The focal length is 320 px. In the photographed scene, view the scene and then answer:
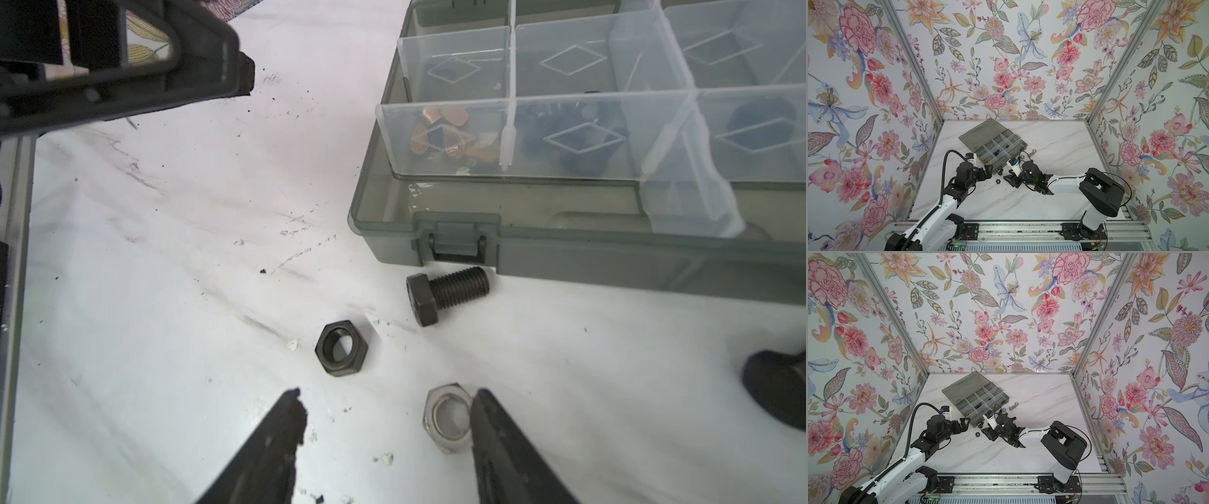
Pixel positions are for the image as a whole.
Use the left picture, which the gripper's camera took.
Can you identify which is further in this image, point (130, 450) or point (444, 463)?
point (130, 450)

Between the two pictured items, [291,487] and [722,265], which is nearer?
[291,487]

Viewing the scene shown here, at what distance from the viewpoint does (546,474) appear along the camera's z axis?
0.069 meters

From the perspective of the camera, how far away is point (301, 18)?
14.15 inches

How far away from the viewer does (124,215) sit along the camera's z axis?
0.265m

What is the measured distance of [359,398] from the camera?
0.556ft

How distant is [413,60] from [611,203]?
5.84 inches

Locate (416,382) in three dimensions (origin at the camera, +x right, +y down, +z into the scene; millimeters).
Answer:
(6, 59, 168)

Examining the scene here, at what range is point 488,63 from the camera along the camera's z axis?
0.207 metres

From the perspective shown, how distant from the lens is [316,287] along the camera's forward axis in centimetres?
20.2

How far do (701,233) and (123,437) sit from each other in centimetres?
29.7

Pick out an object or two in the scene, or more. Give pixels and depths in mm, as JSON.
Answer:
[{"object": "latch", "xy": [457, 238], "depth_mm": 152}, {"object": "grey box", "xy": [634, 256], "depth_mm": 139}, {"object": "dividers", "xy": [511, 75], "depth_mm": 167}, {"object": "bench", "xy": [158, 300], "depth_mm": 220}, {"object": "black bolt", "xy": [448, 294], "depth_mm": 168}, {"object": "black nut", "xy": [342, 348], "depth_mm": 182}]

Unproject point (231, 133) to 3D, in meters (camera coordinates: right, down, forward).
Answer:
(-0.162, -0.105, 0.287)

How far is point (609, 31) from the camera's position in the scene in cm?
17.8

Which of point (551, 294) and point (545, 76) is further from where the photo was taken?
point (545, 76)

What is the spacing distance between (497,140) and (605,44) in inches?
3.30

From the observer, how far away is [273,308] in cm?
20.0

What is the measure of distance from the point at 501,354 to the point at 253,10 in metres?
0.487
